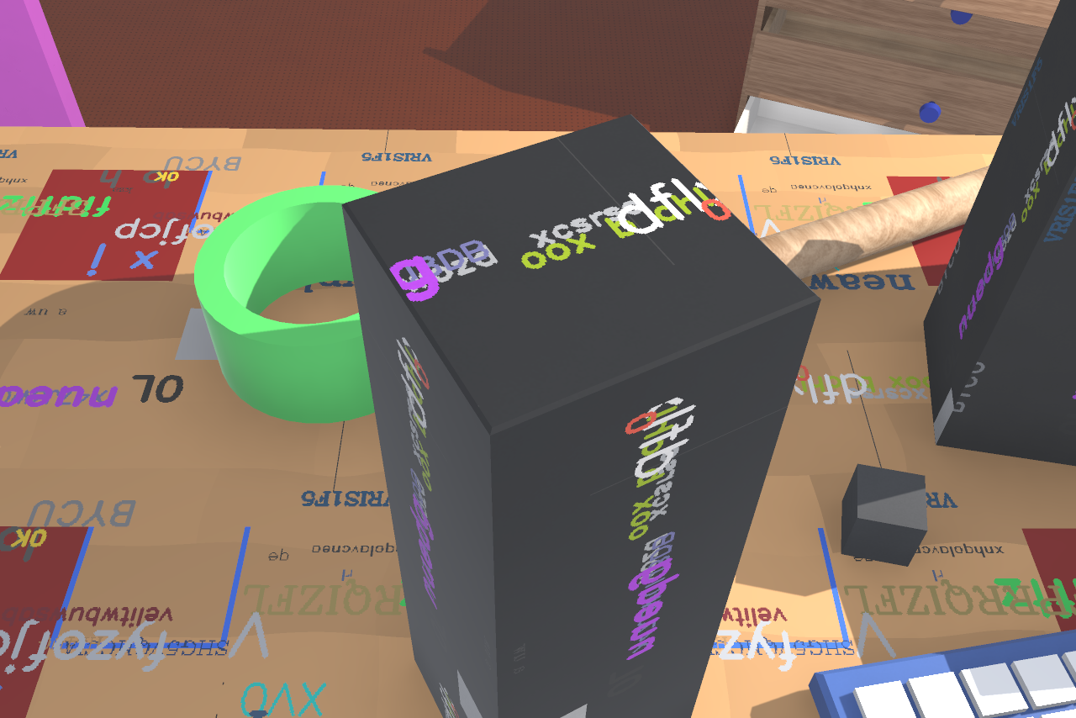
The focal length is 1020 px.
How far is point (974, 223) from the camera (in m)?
0.419
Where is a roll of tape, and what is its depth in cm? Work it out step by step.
Position in the image: (264, 272)
Opposite edges: (283, 418), (286, 191)
Apparent size = √((286 - 283)² + (418 - 191)²) = 227 px
Actual size ≈ 10.4 cm
Depth = focal length · actual size / apparent size = 1020 · 10.4 / 227 = 46.7 cm
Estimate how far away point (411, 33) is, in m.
1.819
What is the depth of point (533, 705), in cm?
25.9
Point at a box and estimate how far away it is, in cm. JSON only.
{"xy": [572, 418], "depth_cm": 17.8}
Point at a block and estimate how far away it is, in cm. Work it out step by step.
Position in the image: (883, 514)
Opposite edges: (876, 560), (892, 470)
Apparent size = √((892 - 876)² + (560 - 470)²) = 91 px
Actual size ≈ 3.5 cm
Depth = focal length · actual size / apparent size = 1020 · 3.5 / 91 = 39.2 cm
